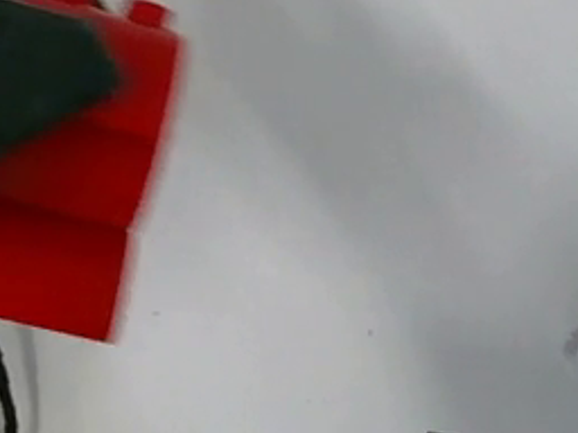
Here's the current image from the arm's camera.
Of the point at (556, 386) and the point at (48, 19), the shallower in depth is the point at (48, 19).
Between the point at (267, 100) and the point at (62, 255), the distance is 23.9 cm.
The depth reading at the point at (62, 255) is 15.6 cm.
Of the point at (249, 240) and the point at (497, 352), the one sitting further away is the point at (249, 240).
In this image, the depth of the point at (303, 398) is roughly 35.1 cm.
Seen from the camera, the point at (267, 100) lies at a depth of 38.6 cm.
